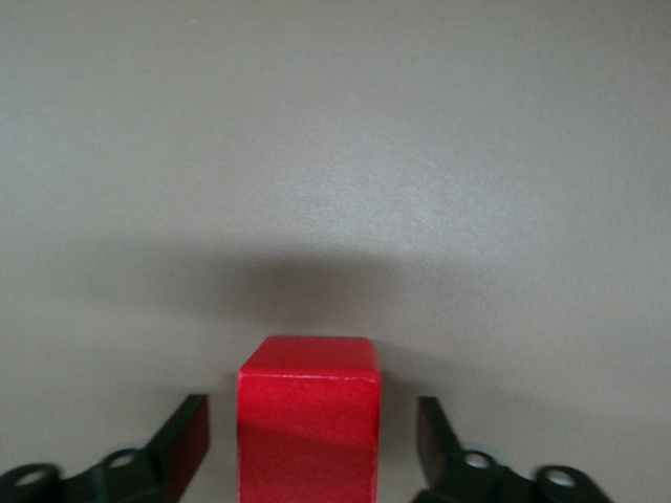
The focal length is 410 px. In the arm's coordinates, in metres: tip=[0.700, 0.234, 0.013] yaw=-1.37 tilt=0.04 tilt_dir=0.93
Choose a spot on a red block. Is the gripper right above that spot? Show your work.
Red block: pixel (308, 414)
Going straight down, the gripper lands at: (313, 409)
Error right in the image ≈ 0.001 m
Error up in the image ≈ 0.010 m
Image right, in the arm's axes = (cos(yaw), sin(yaw)) = (cos(-1.37), sin(-1.37)) = (0.199, -0.980)
Image up, in the arm's axes = (-sin(yaw), cos(yaw)) = (0.980, 0.199)
Move = error right * image right + error up * image up = 0.001 * (0.199, -0.980) + 0.010 * (0.980, 0.199) = (0.010, 0.001) m
Goal = tip + move = (0.700, 0.234) + (0.010, 0.001) = (0.710, 0.235) m
Distance to move = sqrt(0.010^2 + 0.001^2) = 0.010 m
Lined up (within 0.02 m)? 0.010 < 0.02, so yes
